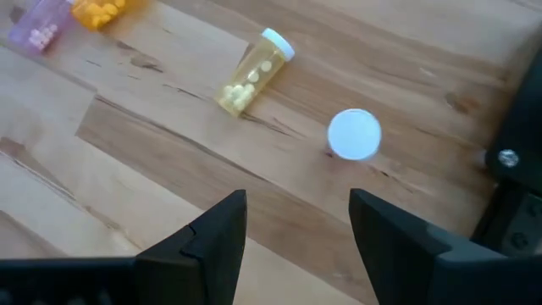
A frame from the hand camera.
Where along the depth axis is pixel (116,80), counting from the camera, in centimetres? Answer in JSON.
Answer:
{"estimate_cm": 23.0}
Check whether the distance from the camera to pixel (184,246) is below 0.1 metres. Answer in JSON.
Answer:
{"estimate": true}
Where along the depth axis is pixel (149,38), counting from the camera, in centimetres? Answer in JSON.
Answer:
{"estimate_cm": 22.8}
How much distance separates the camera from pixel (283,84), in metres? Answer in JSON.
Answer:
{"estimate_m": 0.209}
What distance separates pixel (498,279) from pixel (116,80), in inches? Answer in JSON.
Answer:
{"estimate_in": 10.5}
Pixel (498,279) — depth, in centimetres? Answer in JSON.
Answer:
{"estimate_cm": 4.3}
